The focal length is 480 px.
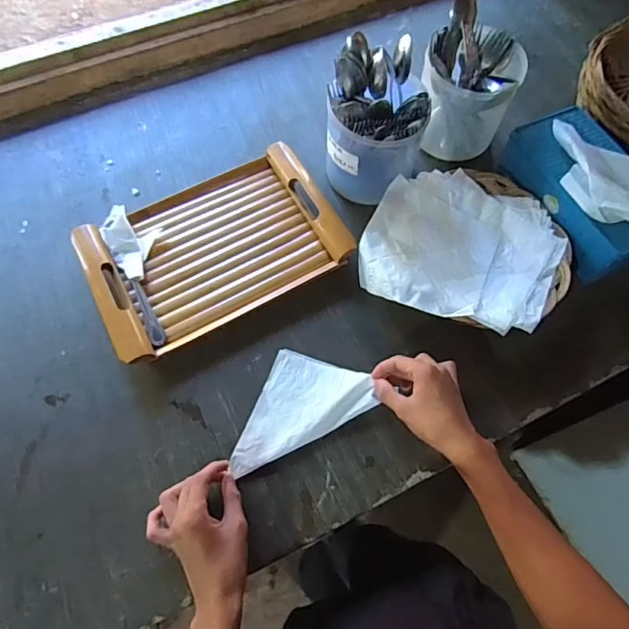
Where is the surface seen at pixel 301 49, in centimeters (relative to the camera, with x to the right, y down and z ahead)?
(-2.3, -49.5, 89.0)

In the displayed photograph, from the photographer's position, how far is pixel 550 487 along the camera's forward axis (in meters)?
1.317

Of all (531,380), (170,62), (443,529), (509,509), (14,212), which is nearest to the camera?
(509,509)

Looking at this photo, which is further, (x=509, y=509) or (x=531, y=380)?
(x=531, y=380)

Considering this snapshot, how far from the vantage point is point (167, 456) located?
0.579 metres

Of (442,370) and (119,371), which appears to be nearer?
(442,370)

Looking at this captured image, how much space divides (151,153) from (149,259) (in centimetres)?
22.0

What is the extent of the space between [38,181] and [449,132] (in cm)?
65.2

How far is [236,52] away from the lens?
0.867 meters

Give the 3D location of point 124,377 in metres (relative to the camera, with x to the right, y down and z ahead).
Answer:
(-0.246, 0.082, 0.622)

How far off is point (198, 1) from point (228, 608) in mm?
924

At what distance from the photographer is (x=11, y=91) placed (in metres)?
0.780

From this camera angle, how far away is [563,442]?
1200mm

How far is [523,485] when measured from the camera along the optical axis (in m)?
1.474

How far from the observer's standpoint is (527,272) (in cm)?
65.8

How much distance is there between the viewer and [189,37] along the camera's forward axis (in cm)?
83.7

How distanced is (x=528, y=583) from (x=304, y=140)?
26.28 inches

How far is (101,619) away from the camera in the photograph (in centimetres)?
51.0

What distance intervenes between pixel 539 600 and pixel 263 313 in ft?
1.420

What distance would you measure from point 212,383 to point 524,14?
927mm

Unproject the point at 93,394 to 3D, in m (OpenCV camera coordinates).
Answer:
(-0.284, 0.102, 0.615)

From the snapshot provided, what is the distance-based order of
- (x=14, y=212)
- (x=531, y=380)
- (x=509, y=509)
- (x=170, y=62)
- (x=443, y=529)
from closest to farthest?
1. (x=509, y=509)
2. (x=531, y=380)
3. (x=14, y=212)
4. (x=170, y=62)
5. (x=443, y=529)

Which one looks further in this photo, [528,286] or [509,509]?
[528,286]
